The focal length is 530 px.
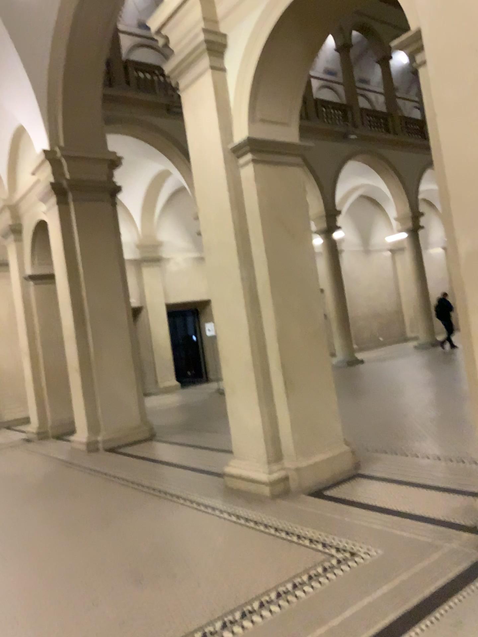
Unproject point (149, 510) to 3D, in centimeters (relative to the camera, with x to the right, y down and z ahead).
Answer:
(-81, 181, 485)

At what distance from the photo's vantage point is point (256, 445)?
4867mm

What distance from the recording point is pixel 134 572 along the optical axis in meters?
3.60

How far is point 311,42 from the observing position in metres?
4.72

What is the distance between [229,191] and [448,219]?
7.09 feet

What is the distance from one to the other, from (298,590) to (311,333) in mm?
2305

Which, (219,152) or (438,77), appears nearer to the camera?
(438,77)

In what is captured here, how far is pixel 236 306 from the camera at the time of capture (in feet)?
15.9

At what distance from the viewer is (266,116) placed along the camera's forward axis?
16.0 ft

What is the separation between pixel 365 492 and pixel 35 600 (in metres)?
2.67

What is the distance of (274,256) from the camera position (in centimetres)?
488

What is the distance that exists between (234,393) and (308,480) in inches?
40.6

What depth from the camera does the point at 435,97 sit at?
3098 millimetres

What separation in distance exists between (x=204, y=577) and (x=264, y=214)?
3034mm

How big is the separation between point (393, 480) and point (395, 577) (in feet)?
5.81

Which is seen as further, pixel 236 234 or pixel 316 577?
pixel 236 234

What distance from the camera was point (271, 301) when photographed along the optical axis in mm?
4820

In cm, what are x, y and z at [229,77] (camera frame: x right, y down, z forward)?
(-8, -213, 484)

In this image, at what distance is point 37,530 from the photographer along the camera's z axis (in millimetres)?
4762

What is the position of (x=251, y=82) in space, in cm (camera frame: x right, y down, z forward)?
(12, -203, 471)
